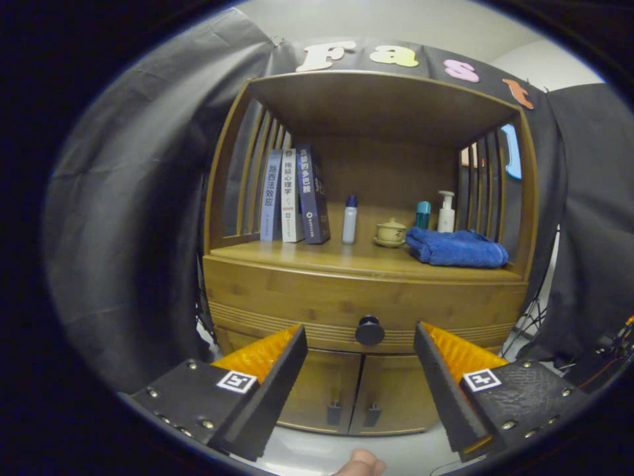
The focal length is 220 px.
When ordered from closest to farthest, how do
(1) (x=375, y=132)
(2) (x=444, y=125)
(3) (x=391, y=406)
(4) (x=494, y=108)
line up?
(4) (x=494, y=108)
(3) (x=391, y=406)
(2) (x=444, y=125)
(1) (x=375, y=132)

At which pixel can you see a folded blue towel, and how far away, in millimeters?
(457, 248), 305 millimeters

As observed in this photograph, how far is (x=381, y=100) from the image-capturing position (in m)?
0.35

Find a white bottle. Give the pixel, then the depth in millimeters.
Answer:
(349, 219), 530 millimeters

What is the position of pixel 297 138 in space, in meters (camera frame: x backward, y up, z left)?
(-0.634, 0.366, 0.079)

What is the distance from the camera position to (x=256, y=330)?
313 millimetres

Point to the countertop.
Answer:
(306, 254)

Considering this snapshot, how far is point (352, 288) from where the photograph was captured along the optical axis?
276mm

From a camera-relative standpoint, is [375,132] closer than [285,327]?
No

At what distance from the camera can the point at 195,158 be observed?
63.2 cm

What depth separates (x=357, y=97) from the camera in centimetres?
35.4

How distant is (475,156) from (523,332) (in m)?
1.43

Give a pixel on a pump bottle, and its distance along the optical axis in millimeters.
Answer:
(446,211), 493 millimeters

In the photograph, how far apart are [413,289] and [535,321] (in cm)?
133.5

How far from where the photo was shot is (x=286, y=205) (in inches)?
19.44

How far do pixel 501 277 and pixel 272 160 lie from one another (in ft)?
1.80

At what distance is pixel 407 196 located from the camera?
587 mm

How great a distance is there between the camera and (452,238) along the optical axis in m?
0.35

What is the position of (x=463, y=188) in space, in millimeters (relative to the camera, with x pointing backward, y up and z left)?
(-526, 182, -431)

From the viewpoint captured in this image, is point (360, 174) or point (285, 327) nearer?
point (285, 327)

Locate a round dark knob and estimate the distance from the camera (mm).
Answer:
[370,330], 243 mm

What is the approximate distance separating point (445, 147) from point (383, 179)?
0.790 ft

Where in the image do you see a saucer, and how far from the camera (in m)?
(390,244), 0.502 m
